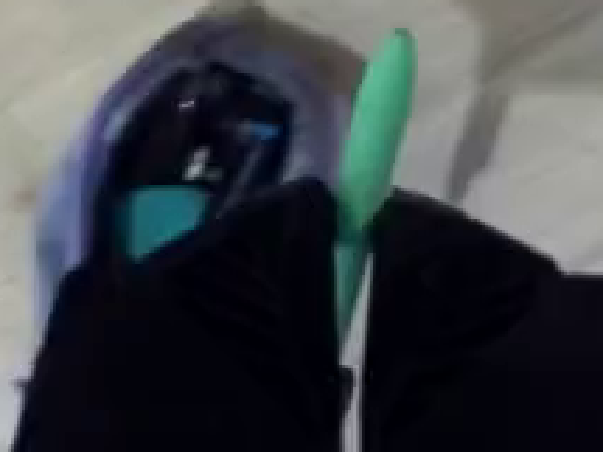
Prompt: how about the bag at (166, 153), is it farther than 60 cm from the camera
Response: No.

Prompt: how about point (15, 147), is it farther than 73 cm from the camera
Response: No.

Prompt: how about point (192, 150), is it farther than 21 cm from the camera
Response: Yes.

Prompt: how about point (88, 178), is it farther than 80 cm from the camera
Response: No.

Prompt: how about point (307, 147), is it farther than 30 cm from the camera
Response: Yes.

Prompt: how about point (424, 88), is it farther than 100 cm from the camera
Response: No.

